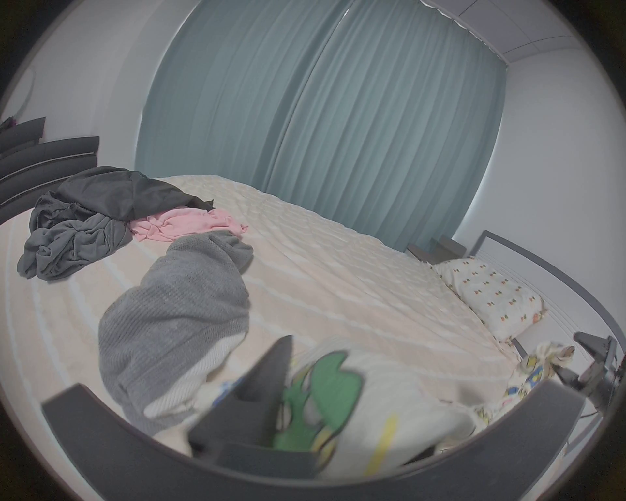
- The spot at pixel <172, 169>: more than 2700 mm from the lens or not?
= No
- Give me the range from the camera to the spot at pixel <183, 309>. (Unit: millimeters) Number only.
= 122
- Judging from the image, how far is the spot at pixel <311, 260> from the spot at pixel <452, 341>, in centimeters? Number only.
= 45.4
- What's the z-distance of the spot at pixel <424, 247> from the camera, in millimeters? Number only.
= 1420
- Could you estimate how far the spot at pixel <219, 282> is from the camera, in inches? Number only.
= 7.3
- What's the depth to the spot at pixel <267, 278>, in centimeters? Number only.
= 32.6
